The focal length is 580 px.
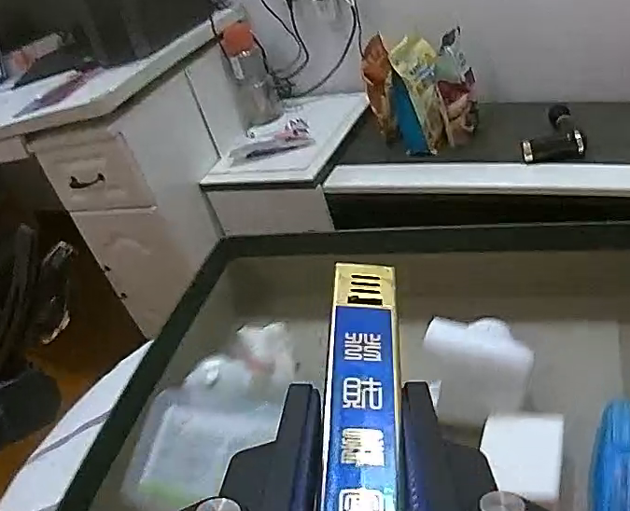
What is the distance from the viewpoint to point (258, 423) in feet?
0.79

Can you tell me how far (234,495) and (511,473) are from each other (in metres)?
0.18

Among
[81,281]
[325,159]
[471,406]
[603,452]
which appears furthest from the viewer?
[81,281]

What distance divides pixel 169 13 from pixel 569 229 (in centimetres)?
117.8

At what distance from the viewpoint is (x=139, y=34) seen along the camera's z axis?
3.835 feet

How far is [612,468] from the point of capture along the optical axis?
224mm

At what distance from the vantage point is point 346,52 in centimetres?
135.6

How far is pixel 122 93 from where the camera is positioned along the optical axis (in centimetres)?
108.0

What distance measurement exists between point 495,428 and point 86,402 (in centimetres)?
29.0

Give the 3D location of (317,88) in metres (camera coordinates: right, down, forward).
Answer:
(0.004, -0.435, 1.455)

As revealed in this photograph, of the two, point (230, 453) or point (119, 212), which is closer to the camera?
point (230, 453)

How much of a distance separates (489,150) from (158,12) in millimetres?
799

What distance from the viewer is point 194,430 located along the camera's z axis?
24.6 cm

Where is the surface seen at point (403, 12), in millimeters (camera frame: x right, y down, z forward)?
(199, -564, 1240)

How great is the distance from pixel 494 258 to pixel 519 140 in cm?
86.8

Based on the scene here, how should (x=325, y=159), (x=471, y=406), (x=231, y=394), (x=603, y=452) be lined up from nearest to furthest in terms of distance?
(x=603, y=452)
(x=471, y=406)
(x=231, y=394)
(x=325, y=159)

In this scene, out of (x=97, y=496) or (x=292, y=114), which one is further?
(x=292, y=114)

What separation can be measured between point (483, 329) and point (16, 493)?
0.32m

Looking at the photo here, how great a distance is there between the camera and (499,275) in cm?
34.1

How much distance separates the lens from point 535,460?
0.23 meters

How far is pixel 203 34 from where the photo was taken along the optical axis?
1.28 meters

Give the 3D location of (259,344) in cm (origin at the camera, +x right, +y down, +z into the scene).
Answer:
(-3.0, 4.8, 31.0)
